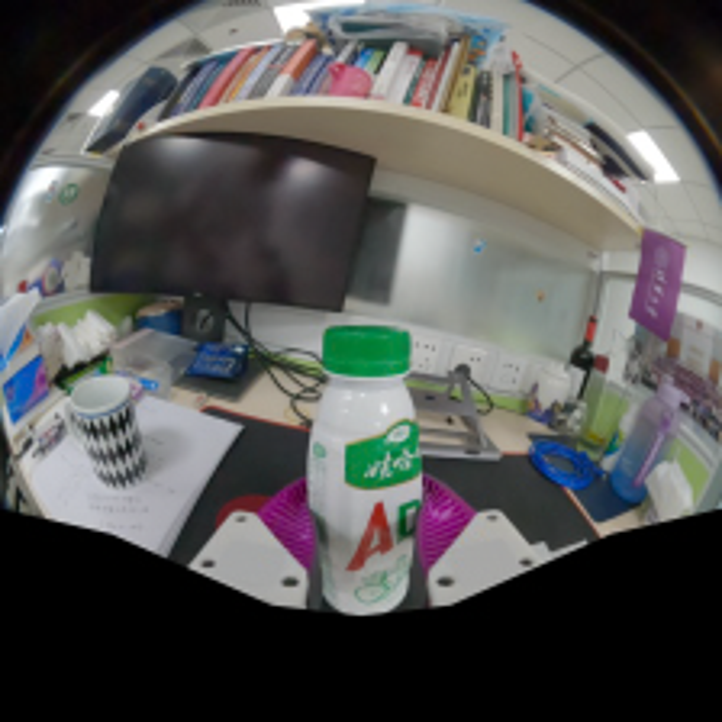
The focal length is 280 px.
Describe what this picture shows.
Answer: A gripper with purple ribbed fingers is around a white drink container in front of a cluttered office desk, with a monitor and a shelf of books behind it.
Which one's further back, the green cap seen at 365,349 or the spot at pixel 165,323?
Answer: It's the spot at pixel 165,323.
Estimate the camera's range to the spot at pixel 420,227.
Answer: Looks like 54.7 cm.
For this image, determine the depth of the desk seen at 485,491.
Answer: The camera is 32.5 cm from the desk seen at 485,491.
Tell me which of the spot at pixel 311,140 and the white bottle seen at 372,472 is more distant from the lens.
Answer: Farther: the spot at pixel 311,140
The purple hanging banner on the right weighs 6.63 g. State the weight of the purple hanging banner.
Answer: The purple hanging banner weighs 6.63 g.
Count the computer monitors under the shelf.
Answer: There is one computer monitor.
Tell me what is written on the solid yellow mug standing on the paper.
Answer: The mug on the paper isn't solid yellow; it has a black and white pattern.
